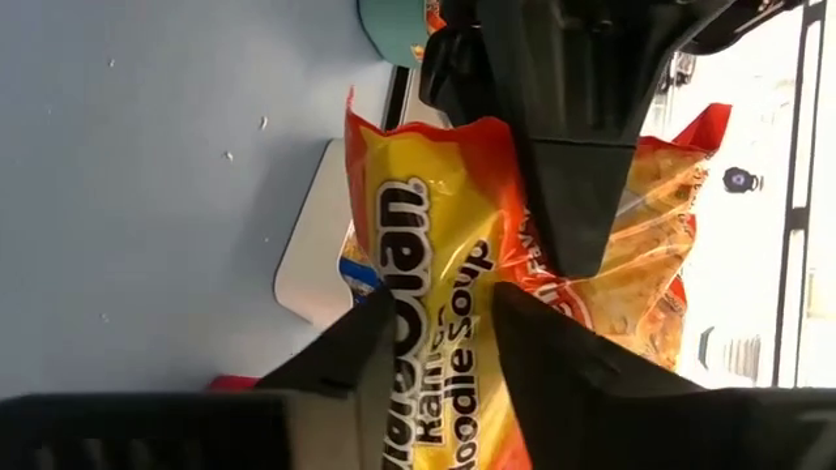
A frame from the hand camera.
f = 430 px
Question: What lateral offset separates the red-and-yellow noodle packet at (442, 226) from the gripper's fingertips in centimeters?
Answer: Probably 0.4 centimeters to the left.

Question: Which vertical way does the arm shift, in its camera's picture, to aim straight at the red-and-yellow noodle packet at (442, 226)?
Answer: It has to go up to point at the red-and-yellow noodle packet at (442, 226).

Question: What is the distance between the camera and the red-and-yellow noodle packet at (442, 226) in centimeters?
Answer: The red-and-yellow noodle packet at (442, 226) sits about 9.7 centimeters away.

